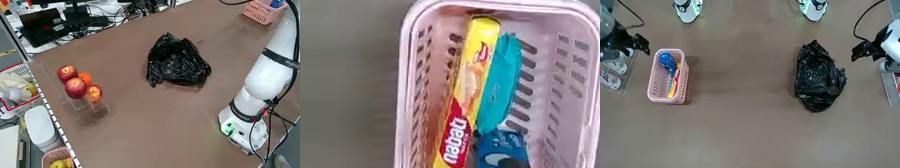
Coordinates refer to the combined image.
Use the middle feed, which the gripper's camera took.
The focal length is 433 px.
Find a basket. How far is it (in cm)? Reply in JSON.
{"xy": [496, 0], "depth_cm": 39.8}
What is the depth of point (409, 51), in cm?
40.9
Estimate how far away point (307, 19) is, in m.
0.552
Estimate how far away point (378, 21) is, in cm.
55.3
